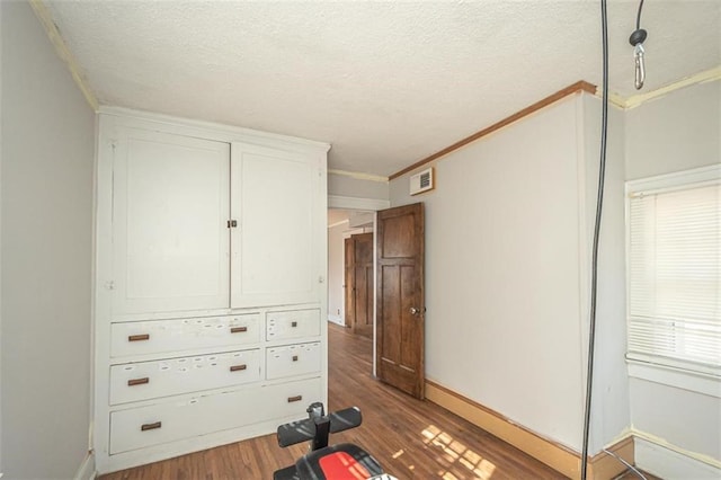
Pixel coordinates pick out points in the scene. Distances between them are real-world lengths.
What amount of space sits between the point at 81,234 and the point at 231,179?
1045 millimetres

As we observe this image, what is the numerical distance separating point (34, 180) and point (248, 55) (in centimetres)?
116

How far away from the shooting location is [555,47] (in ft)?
5.66

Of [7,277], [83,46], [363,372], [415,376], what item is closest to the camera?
[7,277]

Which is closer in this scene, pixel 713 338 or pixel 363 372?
pixel 713 338

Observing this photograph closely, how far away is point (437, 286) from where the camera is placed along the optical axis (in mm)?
3369

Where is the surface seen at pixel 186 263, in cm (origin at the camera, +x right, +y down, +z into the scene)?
(-134, 18, 250)

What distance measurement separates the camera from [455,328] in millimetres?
3115

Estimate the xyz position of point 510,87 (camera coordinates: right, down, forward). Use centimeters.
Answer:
(98, -99, 211)

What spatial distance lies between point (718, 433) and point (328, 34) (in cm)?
311

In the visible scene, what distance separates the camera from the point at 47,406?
4.99 feet

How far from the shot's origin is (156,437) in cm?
234

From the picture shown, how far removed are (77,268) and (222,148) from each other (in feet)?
4.29

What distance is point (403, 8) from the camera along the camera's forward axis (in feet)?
4.74

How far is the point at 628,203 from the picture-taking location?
2.29m

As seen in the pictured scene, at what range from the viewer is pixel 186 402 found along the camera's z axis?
2.44m

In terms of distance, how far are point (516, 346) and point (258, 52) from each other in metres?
2.63

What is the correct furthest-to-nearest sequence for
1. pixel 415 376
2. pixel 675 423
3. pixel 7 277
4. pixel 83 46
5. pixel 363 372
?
pixel 363 372, pixel 415 376, pixel 675 423, pixel 83 46, pixel 7 277

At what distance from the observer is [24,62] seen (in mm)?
1333

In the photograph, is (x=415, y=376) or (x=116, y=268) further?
(x=415, y=376)

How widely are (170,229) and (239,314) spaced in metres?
0.85

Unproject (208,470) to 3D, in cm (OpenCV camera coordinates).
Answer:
(-104, 157, 222)

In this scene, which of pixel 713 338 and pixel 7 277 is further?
pixel 713 338
